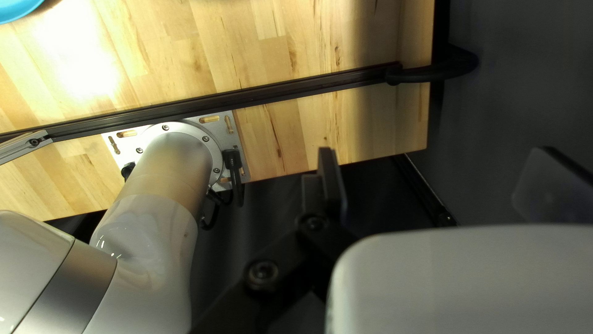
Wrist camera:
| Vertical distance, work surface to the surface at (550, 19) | 9 cm. |
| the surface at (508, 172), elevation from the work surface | 8 cm. |
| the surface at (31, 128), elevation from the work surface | 0 cm. |
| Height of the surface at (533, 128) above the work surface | 10 cm. |
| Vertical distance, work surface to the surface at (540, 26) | 8 cm. |
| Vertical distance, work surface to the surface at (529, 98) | 8 cm. |
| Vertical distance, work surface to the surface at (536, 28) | 7 cm. |
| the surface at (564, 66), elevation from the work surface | 12 cm. |
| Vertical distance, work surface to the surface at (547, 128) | 12 cm. |
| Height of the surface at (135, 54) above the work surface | 0 cm. |
